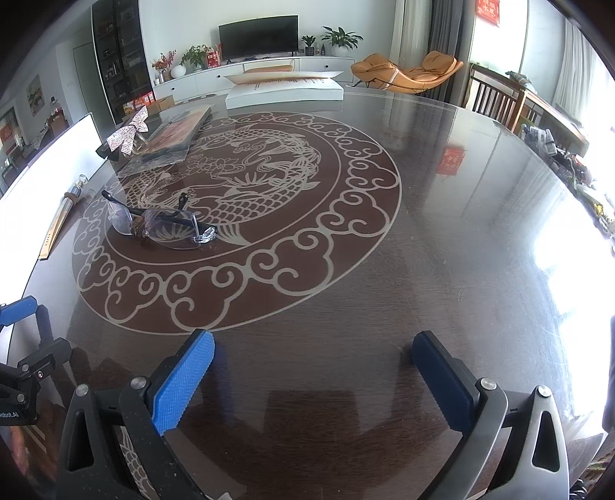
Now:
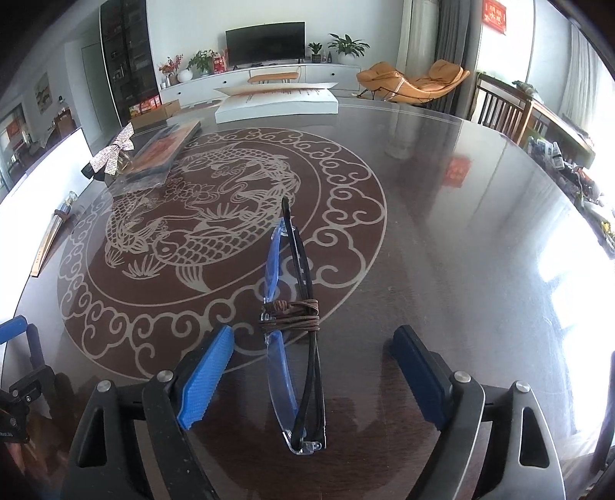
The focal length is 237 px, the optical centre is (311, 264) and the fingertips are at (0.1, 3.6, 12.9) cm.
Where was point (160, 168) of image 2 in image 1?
[179, 146]
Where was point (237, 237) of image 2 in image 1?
[270, 199]
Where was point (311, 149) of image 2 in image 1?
[325, 129]
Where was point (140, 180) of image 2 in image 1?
[157, 158]
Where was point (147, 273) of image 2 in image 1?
[179, 235]
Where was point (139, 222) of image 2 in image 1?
[163, 194]
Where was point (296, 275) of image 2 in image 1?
[330, 227]
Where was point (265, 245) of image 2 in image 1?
[299, 204]
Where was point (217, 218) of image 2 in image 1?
[246, 185]
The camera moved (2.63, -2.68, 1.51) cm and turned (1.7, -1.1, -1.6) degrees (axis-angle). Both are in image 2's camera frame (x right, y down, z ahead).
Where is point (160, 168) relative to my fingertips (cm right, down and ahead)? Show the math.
Same point in image 1: (179, 146)
Lens distortion: too large to triangulate
Estimated depth ≈ 22.5 cm
Right of the camera ≈ -18.0 cm
Down from the camera ≈ -11.5 cm
Offset = (right, down, depth) - fingertips = (-18.0, -11.5, 22.5) - (0.1, 3.6, 12.9) = (-18.1, -15.1, 9.6) cm
Would the fingertips close on that exact spot? no
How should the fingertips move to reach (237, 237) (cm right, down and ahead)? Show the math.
Same point in image 1: (270, 199)
Lens distortion: small
With the camera's turn undone = (270, 199) rotated by (-1.7, 1.1, 1.6) degrees = (277, 206)
Parallax in x = 277 - 237 = 40 px
Pixels from centre = 277 - 311 = -34 px
Depth = (focal length × move right - pixels from centre × move ahead) / parallax = (237 × 2.63 - (-34) × 1.51) / 40 = (623.31 - (-51.34)) / 40 = 674.65 / 40 = 16.9 cm
Right of the camera ≈ -5.5 cm
Down from the camera ≈ -2.0 cm
Offset = (right, down, depth) - fingertips = (-5.5, -2.0, 16.9) - (0.1, 3.6, 12.9) = (-5.6, -5.6, 4.0) cm
Would the fingertips close on that exact spot? no
